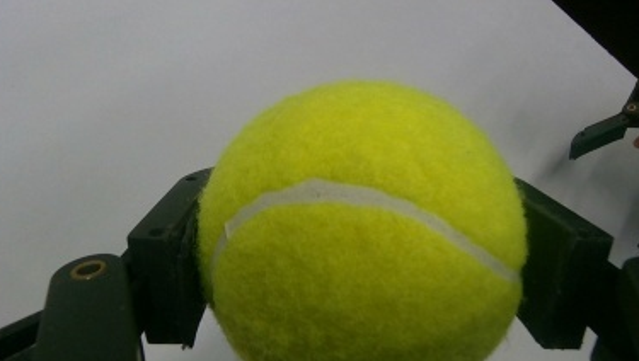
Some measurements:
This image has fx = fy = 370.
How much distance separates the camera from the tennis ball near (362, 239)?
1.8 inches.

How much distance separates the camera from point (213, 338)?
7.6 inches.

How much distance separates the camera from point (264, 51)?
10.6 inches.

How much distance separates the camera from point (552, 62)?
14.8 inches.

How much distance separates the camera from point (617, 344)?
2.6 inches.

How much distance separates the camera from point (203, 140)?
9.1 inches.

